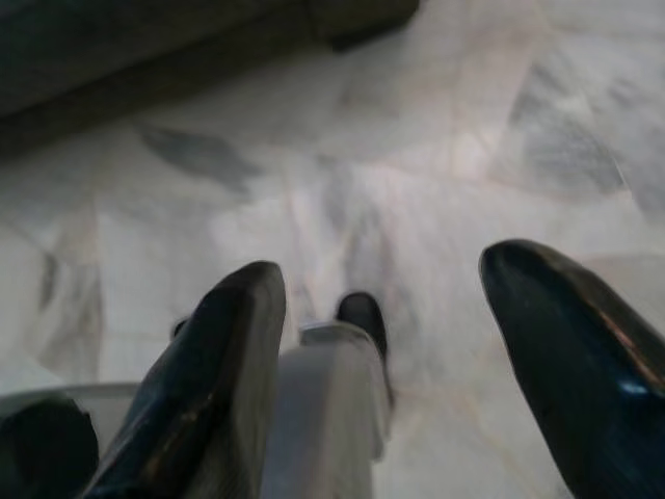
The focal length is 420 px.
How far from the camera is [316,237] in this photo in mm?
648

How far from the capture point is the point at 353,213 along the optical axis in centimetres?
64.1

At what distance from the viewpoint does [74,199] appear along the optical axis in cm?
81.5

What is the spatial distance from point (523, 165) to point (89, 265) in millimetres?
732

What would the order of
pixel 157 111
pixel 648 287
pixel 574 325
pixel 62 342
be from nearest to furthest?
1. pixel 574 325
2. pixel 648 287
3. pixel 62 342
4. pixel 157 111

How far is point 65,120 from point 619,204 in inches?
39.92

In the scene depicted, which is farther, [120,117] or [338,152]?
[120,117]

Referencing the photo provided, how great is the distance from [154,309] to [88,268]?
162 mm

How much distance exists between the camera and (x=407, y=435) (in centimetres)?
61.0

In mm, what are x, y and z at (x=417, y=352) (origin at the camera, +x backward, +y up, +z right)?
(-613, -160, 125)

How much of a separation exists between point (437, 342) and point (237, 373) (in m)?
0.586

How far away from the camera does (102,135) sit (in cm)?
84.6

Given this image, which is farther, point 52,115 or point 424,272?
point 52,115

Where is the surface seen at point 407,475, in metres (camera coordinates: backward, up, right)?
(-0.609, -0.338, 0.111)

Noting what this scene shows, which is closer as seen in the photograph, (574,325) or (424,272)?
(574,325)

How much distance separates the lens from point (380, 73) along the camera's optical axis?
0.653m

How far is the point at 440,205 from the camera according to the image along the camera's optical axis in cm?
62.1

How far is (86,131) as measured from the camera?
856mm

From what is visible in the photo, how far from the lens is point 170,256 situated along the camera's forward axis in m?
0.698

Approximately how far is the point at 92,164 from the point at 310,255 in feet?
1.663

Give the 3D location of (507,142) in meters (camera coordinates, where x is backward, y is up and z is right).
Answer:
(-0.613, 0.146, 0.257)

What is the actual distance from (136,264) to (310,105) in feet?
1.297

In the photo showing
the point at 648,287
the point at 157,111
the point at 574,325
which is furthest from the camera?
the point at 157,111
